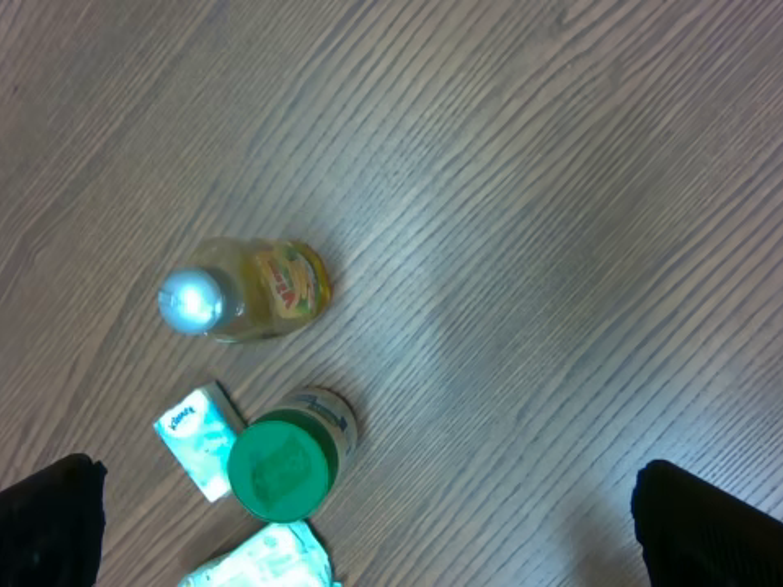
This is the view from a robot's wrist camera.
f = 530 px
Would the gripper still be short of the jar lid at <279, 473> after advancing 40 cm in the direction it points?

Nope

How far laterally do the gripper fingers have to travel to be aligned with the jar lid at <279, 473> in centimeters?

Left 6.4 cm

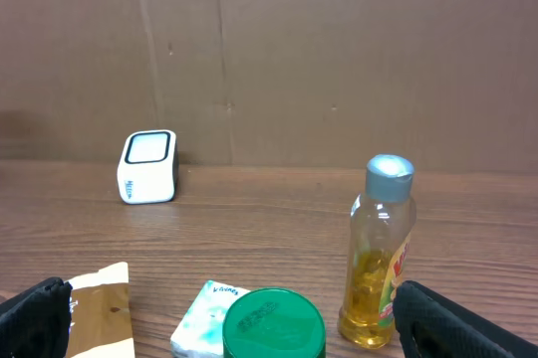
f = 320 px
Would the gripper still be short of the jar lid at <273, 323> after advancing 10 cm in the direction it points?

Nope

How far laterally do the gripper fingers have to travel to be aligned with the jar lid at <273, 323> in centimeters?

Right 2.1 cm

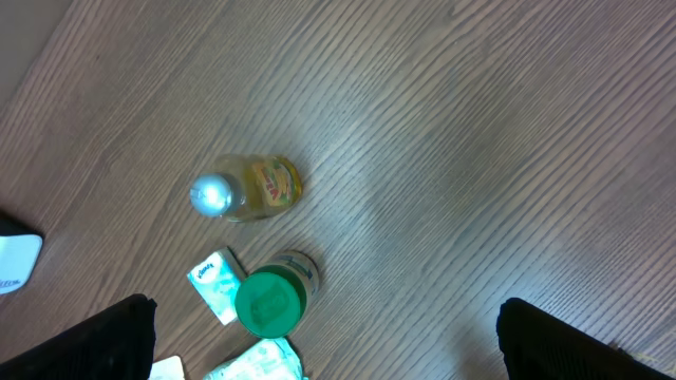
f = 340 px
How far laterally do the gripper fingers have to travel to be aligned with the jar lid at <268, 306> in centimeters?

Left 6.4 cm

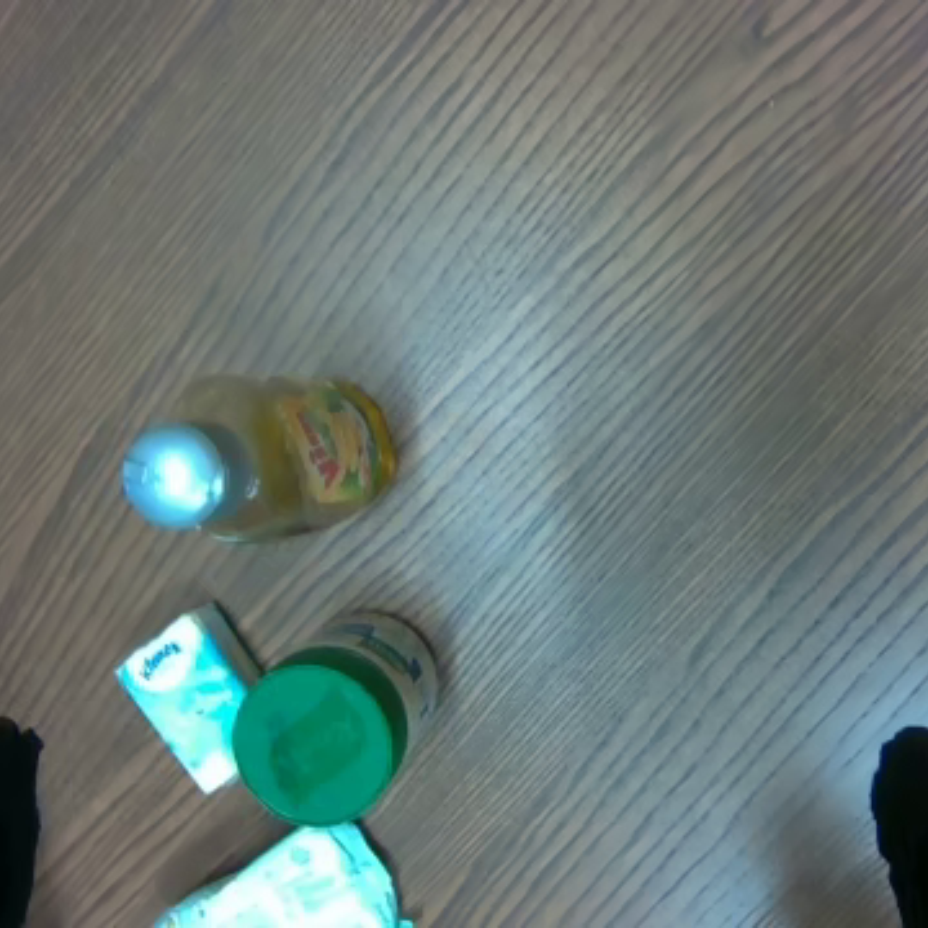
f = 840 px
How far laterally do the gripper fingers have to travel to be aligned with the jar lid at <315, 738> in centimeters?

Left 6.4 cm

